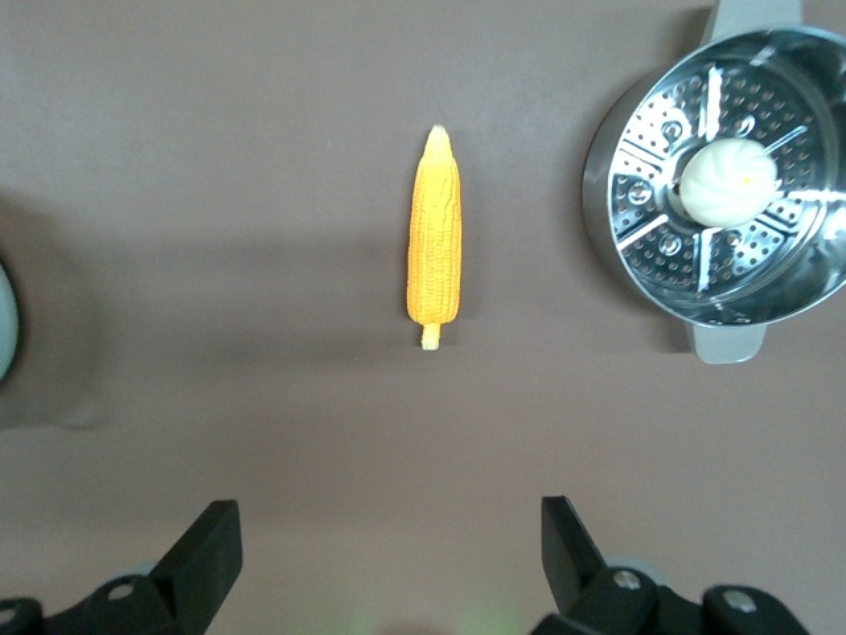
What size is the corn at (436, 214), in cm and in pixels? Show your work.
True size ≈ 20.9 cm
Edges: (431, 350), (440, 126)
Size in pixels = √((440 − 431)² + (350 − 126)²) = 224 px
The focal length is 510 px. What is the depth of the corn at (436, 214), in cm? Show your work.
Distance from the camera = focal length × true size ÷ size in pixels = 510 × 20.9 ÷ 224 = 47.6 cm
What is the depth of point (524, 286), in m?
0.520
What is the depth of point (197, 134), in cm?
48.4
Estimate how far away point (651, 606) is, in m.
0.096
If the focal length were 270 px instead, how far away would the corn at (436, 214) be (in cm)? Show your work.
Distance from the camera = focal length × true size ÷ size in pixels = 270 × 20.9 ÷ 224 = 25.2 cm
